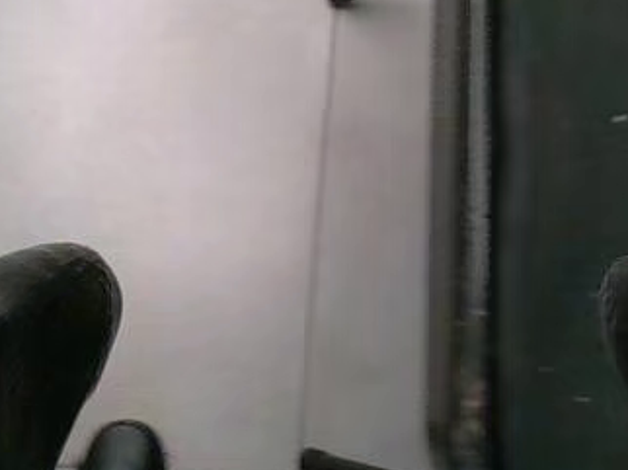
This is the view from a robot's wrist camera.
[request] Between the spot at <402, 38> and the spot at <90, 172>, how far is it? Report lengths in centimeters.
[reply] About 29.9 centimeters apart.
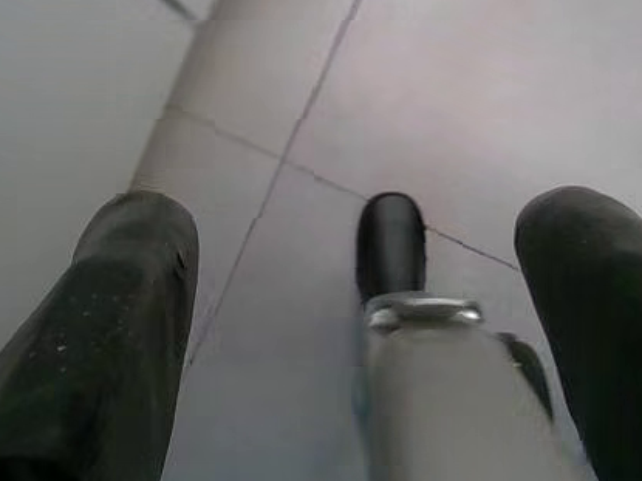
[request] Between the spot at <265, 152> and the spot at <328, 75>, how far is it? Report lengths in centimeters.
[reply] About 10.2 centimeters apart.
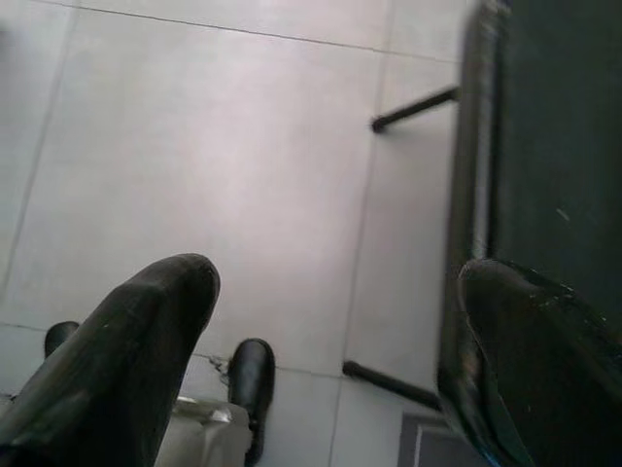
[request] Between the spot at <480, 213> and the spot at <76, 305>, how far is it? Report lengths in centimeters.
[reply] About 63.1 centimeters apart.
